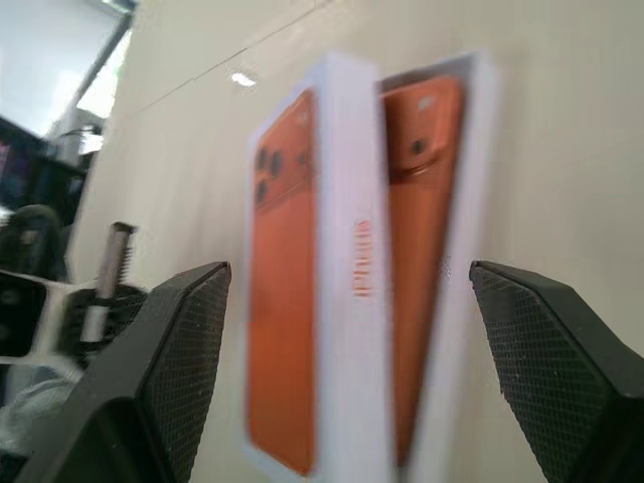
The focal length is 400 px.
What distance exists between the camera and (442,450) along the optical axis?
0.483ft

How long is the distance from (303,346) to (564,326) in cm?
10.0

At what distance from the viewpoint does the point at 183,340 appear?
6.9cm

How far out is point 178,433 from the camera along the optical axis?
6.6cm

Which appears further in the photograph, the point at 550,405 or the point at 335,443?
the point at 335,443

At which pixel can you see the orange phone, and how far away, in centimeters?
(422, 200), 15.4 centimeters

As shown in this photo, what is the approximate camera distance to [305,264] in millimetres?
157

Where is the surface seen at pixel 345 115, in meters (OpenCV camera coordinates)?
(0.011, -0.049, 0.154)

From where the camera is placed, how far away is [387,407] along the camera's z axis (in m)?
0.135

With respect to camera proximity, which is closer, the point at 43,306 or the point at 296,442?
the point at 296,442

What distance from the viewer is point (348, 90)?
0.157m

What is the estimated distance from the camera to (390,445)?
0.141 metres

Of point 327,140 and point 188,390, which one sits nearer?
point 188,390

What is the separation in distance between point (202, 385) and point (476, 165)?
13.3 centimetres

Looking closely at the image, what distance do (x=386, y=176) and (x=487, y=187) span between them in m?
0.041

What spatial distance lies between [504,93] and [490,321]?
11.2cm

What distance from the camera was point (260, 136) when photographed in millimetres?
231

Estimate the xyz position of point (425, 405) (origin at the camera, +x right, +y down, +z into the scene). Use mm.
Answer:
(39, 59, 142)
